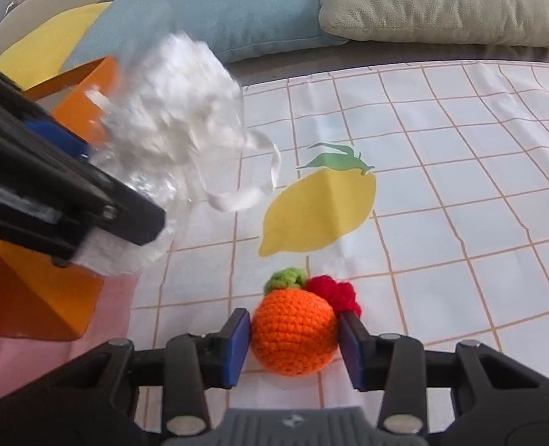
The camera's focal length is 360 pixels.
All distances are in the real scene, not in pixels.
I'm wondering how far point (2,305) is from point (322,358). roughly 20.3 cm
What is the distance between the camera and point (510,14)? roughly 34.5 cm
How far is point (390,12) from me, looking through this camera? roughly 37.2 cm
If I'm looking through this camera, how far away is point (158,288)? roughly 23.4 cm
I need the actual distance from point (378,164) to point (285,401), not the on-screen one. roughly 18.6 cm
Of point (378,164) and point (322,358), which is a longer way from the camera? point (378,164)
